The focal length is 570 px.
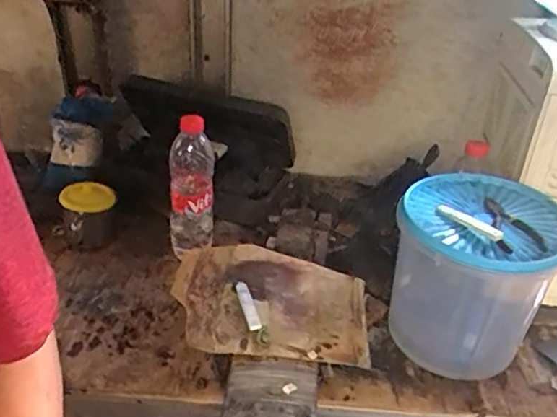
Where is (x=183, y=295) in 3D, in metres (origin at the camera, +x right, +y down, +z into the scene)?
(-0.118, 0.108, 0.711)

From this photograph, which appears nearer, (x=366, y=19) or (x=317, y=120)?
(x=366, y=19)

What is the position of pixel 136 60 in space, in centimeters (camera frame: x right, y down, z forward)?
(-26.1, -27.4, 106.1)

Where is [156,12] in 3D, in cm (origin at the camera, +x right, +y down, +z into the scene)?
(-22.1, -35.6, 104.0)

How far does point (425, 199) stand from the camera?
693 millimetres

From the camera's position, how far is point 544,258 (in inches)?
23.40

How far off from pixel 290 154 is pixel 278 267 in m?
0.285

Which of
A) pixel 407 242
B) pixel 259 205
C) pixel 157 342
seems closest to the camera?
pixel 407 242

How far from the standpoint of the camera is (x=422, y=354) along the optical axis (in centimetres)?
73.3

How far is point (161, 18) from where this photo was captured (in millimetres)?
1040

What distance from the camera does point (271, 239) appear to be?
0.886 meters

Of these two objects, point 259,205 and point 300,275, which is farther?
point 259,205

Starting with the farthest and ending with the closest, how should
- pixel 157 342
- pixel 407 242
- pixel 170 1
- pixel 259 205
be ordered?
pixel 170 1, pixel 259 205, pixel 157 342, pixel 407 242

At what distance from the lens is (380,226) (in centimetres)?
93.6

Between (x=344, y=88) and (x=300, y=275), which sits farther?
(x=344, y=88)

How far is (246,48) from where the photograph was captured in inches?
41.44

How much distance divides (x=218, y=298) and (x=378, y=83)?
545 millimetres

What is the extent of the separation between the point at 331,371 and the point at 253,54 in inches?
24.43

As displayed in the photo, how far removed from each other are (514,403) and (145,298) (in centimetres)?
49.1

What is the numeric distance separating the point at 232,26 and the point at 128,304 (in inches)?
21.09

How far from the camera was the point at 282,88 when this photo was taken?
108.8 cm

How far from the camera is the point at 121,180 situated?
968 mm

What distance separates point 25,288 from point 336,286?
466 millimetres
